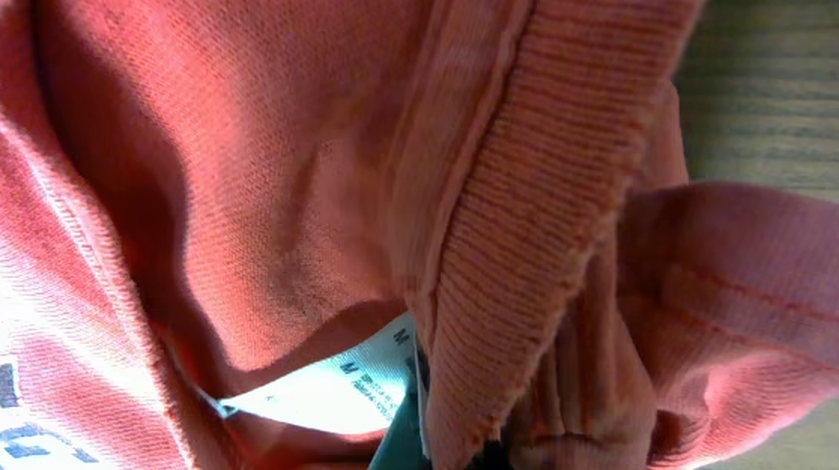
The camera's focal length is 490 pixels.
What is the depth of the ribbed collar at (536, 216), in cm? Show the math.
Physical size ~ 2.3 cm
Edge pixels: (462, 186), (598, 241)
Size in pixels = sqrt((598 - 462)**2 + (241 - 186)**2) = 147 px
Distance from the camera = focal length * physical size / size in pixels = 490 * 2.3 / 147 = 7.7 cm
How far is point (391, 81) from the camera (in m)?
0.081
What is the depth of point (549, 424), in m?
0.085
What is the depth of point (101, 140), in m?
0.077
